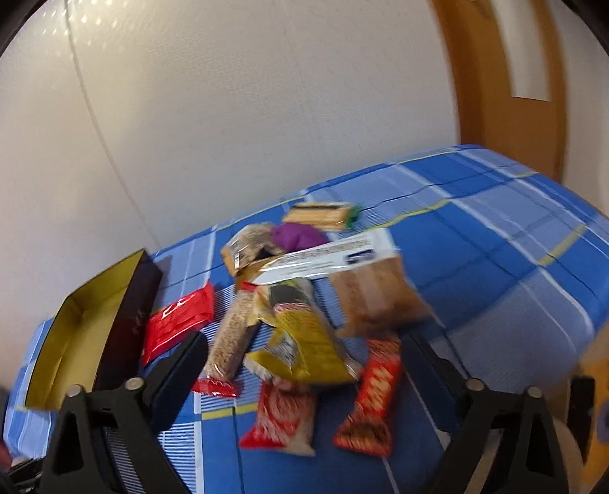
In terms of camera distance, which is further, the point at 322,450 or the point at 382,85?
the point at 382,85

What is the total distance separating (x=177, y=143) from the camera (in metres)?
0.363

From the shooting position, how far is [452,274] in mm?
190

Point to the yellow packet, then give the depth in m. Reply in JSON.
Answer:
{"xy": [306, 342], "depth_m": 0.143}

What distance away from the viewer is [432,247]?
22.5 centimetres

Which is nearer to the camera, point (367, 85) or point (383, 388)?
point (383, 388)

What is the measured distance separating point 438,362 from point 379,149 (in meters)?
0.479

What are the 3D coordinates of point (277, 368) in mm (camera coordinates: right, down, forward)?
(-16, 74, 134)

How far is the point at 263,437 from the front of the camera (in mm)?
110

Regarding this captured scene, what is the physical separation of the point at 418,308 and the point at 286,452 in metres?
0.133

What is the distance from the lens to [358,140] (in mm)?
445

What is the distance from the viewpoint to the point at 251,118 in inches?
14.85

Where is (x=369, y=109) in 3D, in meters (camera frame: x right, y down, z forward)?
(0.128, -0.277, 0.415)

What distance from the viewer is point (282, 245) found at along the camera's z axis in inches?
10.42

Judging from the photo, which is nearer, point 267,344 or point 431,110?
point 267,344

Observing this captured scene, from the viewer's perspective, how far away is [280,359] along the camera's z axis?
0.136 metres

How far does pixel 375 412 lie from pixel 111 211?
542mm

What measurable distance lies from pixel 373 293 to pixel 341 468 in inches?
5.06
